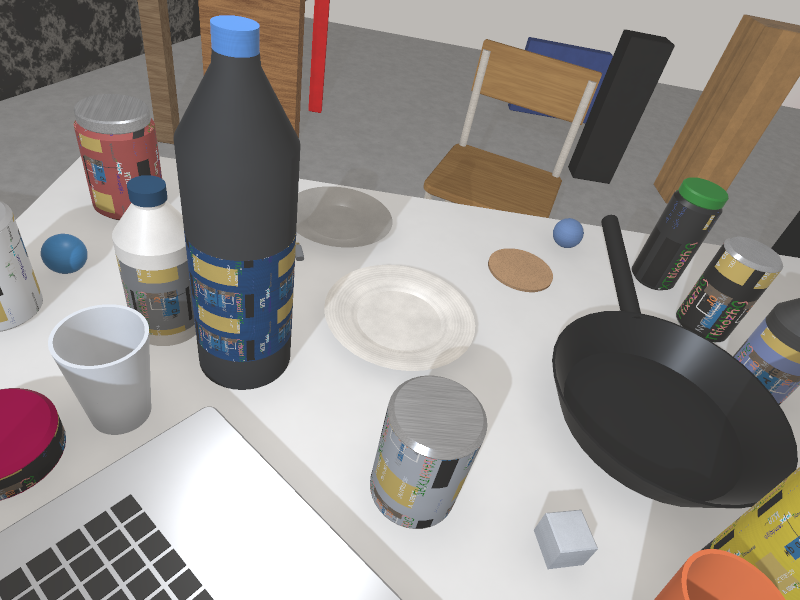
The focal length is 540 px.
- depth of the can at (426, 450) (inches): 14.6
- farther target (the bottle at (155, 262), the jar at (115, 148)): jar
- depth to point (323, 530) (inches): 16.3
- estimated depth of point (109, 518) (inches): 15.5
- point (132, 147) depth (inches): 24.1
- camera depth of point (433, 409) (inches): 15.5
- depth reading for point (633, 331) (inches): 24.9
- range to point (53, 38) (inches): 112.5
